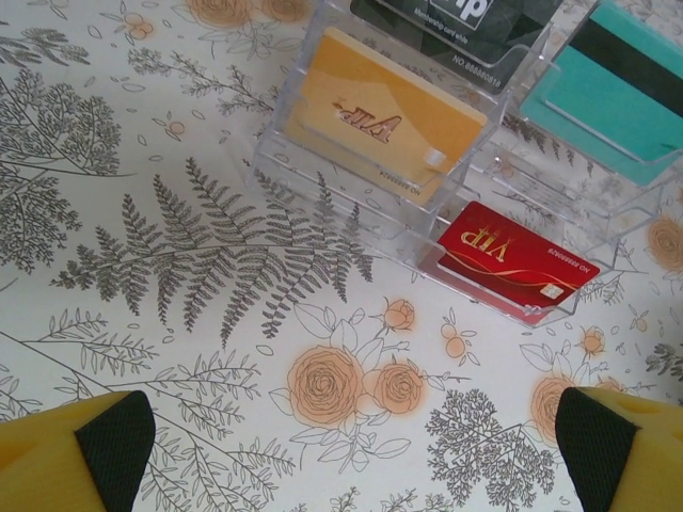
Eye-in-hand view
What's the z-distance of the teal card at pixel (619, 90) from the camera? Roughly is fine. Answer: 20 cm
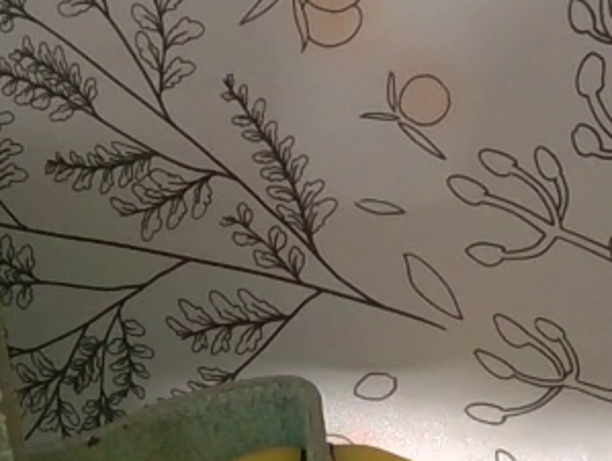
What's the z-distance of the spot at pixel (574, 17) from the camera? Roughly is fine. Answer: 10 cm
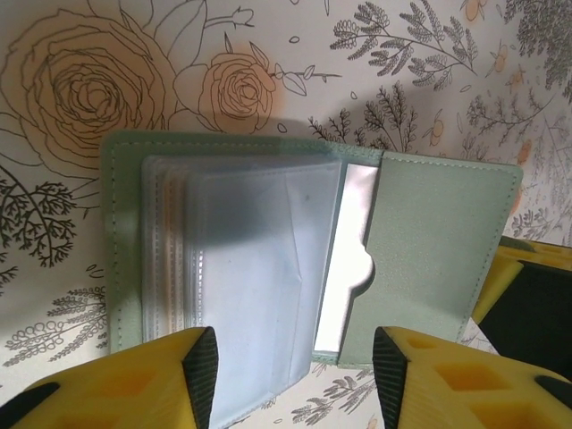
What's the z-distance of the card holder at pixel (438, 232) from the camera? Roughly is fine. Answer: 14 cm
